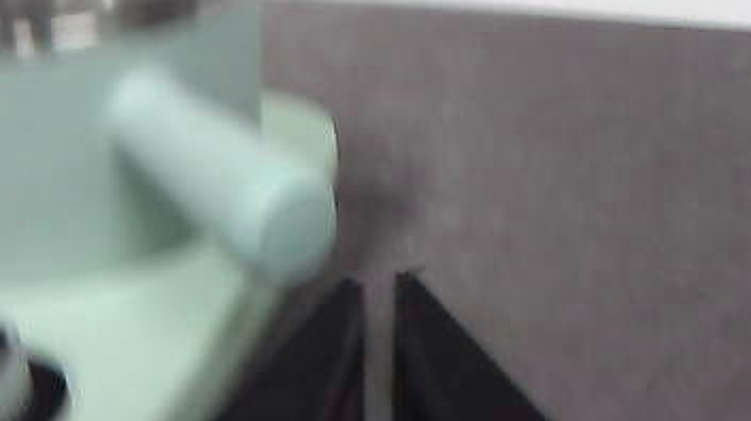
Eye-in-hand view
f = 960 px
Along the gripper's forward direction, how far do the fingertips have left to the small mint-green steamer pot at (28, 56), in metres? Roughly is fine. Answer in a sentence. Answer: The forward distance from the fingertips along the approach axis to the small mint-green steamer pot at (28, 56) is 0.16 m.
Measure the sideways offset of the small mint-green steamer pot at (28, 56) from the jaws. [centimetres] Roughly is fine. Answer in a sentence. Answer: In the left-right direction, the small mint-green steamer pot at (28, 56) is displaced from the claw by 10 cm left.
